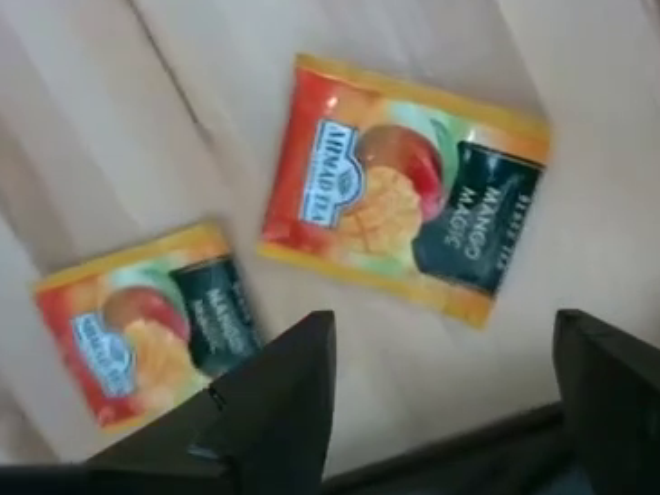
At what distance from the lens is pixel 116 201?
200mm

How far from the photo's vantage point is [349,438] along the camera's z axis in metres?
0.206

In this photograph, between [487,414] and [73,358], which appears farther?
[73,358]

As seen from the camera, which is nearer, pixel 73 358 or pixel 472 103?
pixel 472 103

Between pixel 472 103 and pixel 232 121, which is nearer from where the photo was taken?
pixel 472 103

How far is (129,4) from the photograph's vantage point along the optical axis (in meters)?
0.178

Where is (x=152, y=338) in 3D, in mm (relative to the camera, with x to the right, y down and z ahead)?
(-60, 31, 210)

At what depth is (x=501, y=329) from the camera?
17.9 cm

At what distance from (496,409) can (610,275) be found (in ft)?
0.189

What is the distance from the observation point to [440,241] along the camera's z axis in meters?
0.173

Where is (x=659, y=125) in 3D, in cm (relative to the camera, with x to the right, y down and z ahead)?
(8.9, -3.3, 14.9)

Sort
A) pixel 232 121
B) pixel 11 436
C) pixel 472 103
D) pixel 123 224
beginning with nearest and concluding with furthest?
pixel 472 103 < pixel 232 121 < pixel 123 224 < pixel 11 436

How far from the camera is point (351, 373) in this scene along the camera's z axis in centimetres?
19.8

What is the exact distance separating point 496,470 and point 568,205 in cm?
8.2

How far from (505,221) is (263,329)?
0.087 meters

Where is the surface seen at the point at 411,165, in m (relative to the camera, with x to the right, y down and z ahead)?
(0.024, -0.024, 0.168)

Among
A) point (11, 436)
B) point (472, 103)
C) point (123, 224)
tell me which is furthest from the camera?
point (11, 436)

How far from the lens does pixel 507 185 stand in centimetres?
16.3

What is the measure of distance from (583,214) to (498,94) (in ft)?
0.138

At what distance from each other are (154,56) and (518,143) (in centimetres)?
11.0

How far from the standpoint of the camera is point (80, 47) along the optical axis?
0.611ft

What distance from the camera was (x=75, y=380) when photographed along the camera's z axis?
0.744ft
